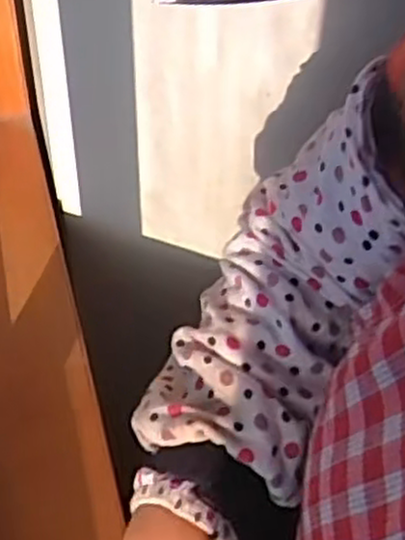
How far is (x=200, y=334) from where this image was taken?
390mm

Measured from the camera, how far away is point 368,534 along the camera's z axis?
272 mm

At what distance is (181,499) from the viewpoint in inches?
13.98

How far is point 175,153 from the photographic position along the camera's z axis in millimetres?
809

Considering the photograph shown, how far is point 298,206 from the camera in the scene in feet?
1.252

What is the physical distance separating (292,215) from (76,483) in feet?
1.176

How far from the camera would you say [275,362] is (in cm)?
38.7

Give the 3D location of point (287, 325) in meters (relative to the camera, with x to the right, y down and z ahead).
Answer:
(0.043, 0.027, 0.389)

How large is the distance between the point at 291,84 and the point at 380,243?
1.515 ft

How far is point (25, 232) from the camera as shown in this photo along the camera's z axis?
81.1 centimetres

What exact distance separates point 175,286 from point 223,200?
11.7 centimetres

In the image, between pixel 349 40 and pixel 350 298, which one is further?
pixel 349 40

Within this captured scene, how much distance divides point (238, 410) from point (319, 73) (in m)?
0.492

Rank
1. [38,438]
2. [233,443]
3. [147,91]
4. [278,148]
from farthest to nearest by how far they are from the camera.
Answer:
[278,148]
[147,91]
[38,438]
[233,443]

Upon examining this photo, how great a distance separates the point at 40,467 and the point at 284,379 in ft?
1.063

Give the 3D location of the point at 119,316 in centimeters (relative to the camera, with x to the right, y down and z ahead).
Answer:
(-9.2, 5.1, 83.4)

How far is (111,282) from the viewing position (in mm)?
842

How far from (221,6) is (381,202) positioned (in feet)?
1.363

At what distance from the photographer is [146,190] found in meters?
0.838

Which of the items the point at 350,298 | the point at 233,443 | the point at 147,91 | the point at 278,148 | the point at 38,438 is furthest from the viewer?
the point at 278,148

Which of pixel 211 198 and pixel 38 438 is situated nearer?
pixel 38 438

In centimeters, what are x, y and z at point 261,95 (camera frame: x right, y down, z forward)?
(6.1, -18.0, 77.1)

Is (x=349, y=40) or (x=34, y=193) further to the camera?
(x=34, y=193)
